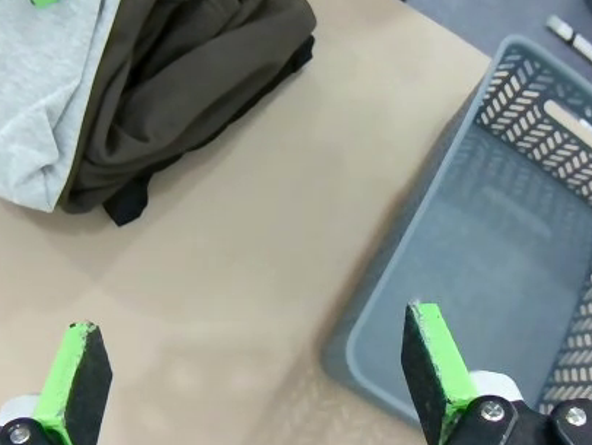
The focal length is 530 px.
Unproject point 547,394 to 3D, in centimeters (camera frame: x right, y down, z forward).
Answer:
(22.9, 15.9, 43.1)

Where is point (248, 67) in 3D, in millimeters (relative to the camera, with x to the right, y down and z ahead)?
(-34, -112, 373)

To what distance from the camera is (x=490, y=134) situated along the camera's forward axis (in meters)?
0.505

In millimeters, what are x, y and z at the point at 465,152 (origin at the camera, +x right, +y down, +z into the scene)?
(165, -66, 495)

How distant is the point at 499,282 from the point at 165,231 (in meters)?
0.300

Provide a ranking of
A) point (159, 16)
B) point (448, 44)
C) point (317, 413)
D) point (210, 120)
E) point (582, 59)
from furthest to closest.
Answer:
point (582, 59) > point (448, 44) > point (317, 413) > point (210, 120) > point (159, 16)

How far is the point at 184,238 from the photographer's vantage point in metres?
0.431

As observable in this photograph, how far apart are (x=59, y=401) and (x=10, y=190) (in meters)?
0.259

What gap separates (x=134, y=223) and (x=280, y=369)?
0.168 metres

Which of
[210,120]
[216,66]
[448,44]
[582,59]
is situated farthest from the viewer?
[582,59]

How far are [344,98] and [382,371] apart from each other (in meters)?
0.250

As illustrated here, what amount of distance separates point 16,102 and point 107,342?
0.199 meters

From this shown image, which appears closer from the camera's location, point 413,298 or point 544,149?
point 413,298

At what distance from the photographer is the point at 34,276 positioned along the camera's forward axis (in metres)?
0.400

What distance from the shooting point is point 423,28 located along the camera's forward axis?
0.535m

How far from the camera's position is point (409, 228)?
328mm

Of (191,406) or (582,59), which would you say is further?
(582,59)

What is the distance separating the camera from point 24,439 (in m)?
0.084

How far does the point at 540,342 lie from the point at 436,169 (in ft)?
0.715

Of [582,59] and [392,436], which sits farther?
[582,59]

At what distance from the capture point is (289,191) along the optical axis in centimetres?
45.8

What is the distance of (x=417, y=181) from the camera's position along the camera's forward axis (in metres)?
0.464

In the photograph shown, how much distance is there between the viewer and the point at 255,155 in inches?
18.17
